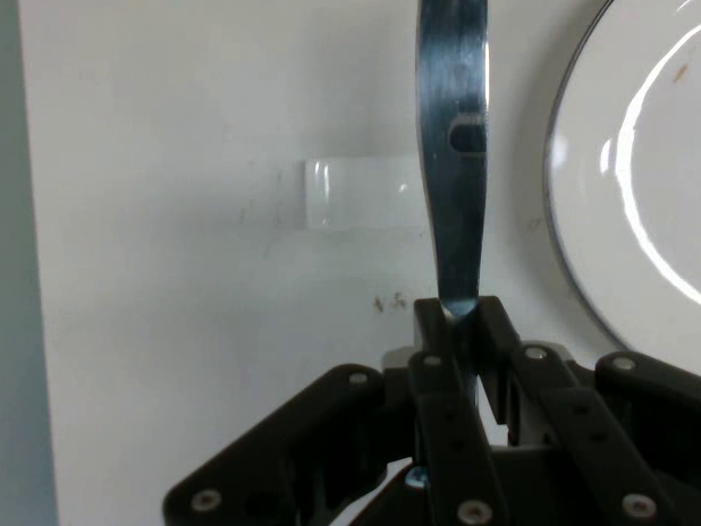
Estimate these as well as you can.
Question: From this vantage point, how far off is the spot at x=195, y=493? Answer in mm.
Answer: The spot at x=195, y=493 sits about 109 mm away.

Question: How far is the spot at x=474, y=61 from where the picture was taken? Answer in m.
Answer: I'd say 0.159 m.

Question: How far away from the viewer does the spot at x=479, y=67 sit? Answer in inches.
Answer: Maybe 6.3 in.

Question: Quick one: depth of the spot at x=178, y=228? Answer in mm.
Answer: Somewhere near 332 mm.

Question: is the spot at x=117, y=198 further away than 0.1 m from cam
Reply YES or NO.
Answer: YES

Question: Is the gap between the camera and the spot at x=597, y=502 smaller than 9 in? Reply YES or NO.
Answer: YES

